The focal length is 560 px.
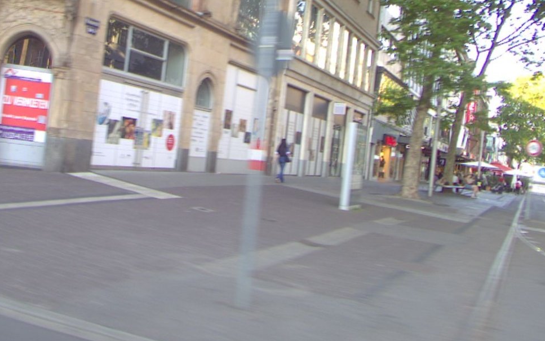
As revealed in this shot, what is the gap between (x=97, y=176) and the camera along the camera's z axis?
13.9 meters

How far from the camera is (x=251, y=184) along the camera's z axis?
19.7 metres

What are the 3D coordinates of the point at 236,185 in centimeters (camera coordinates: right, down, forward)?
(-119, 46, 1823)

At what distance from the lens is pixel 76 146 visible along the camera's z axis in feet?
43.1

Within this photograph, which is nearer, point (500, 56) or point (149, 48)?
point (149, 48)

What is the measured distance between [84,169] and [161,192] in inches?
82.5

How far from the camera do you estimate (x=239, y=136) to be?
2250 centimetres

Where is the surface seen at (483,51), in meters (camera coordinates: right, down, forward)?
(12.14, -6.80, 35.08)

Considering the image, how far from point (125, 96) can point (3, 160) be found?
399cm

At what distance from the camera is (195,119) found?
19180 millimetres

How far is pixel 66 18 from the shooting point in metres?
12.3

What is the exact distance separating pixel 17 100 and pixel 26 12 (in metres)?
2.15

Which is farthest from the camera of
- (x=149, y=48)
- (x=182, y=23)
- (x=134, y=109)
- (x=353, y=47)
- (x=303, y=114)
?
(x=353, y=47)

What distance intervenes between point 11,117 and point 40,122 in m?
0.72

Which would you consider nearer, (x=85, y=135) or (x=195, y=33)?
(x=85, y=135)

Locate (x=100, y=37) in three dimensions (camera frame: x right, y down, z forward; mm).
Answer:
(-4322, -3224, 13422)

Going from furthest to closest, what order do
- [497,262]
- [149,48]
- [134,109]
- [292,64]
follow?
1. [149,48]
2. [134,109]
3. [497,262]
4. [292,64]

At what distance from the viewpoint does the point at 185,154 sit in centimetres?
1843

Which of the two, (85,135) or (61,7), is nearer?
(61,7)

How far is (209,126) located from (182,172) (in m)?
2.44

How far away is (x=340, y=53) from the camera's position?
3223cm

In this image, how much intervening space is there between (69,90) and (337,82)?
21.1 meters

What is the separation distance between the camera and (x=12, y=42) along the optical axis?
12349 millimetres
